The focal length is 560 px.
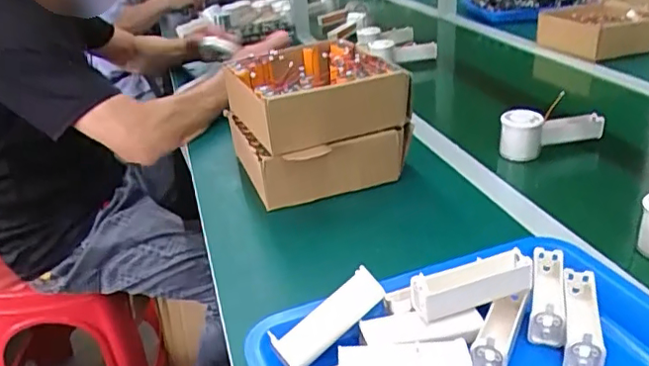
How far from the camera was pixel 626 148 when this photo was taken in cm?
93.7

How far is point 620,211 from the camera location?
0.999 meters

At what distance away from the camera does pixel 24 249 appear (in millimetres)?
1047

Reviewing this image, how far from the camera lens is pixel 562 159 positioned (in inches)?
35.18

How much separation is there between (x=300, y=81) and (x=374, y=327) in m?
0.357

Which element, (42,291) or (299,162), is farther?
(42,291)

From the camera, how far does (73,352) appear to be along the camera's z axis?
160.0cm

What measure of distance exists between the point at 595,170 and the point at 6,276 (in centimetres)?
111.4

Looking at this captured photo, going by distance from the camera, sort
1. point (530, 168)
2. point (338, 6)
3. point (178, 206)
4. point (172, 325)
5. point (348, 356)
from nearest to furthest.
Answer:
point (348, 356) → point (530, 168) → point (172, 325) → point (178, 206) → point (338, 6)

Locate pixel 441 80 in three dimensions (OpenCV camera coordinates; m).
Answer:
(0.409, -0.358, 1.971)

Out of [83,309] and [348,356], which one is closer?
[348,356]

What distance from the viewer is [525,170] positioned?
87.9cm

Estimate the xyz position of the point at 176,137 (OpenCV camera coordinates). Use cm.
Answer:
(-24.3, -7.4, 92.5)

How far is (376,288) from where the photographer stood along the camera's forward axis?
0.494 m

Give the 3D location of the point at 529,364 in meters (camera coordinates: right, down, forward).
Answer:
(0.174, 0.153, 0.479)

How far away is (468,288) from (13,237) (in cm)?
89.3

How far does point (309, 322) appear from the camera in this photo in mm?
456

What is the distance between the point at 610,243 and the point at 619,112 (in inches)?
22.20

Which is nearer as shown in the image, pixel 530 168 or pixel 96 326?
pixel 530 168

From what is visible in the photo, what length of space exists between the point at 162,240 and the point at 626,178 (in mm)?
836

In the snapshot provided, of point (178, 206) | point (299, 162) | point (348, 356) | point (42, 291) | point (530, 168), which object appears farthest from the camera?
point (178, 206)

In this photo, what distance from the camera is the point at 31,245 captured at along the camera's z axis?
1.057 metres

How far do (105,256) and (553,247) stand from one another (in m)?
0.794
